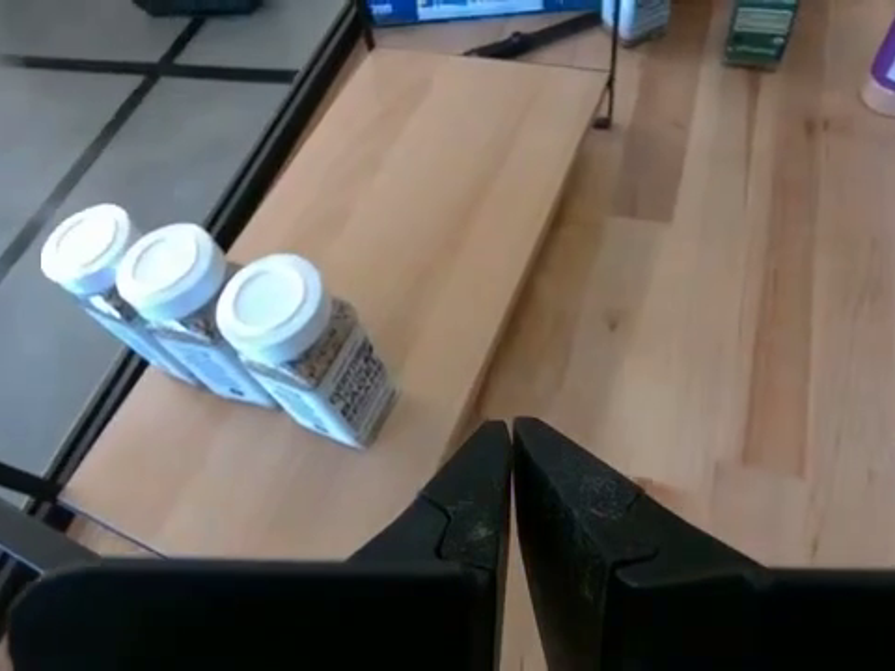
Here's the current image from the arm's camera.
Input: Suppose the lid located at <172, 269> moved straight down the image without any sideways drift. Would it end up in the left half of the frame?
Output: yes
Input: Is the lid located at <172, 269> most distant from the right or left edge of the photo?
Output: right
